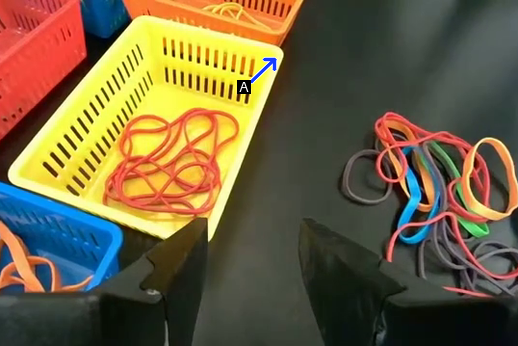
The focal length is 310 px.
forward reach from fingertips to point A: 13.2 cm
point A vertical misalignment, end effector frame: Up 5.8 cm
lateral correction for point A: Right 2.2 cm
